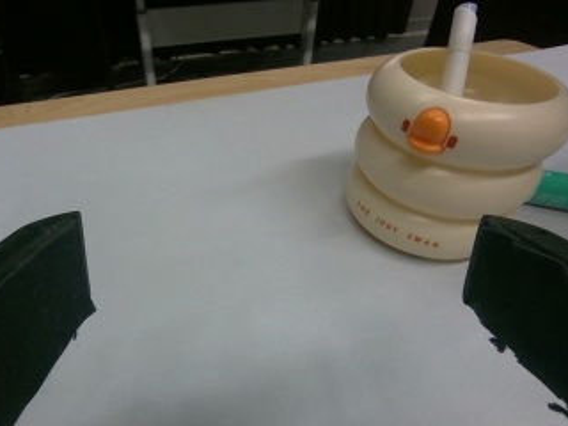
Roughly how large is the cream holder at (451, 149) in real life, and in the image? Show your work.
Physical size ≈ 12.6 cm
Opposite edges: (436, 258), (483, 54)
Size in pixels = √((483 - 436)² + (258 - 54)²) = 209 px
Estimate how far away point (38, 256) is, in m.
0.069
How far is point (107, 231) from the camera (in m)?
0.250
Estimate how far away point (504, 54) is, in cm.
56.5
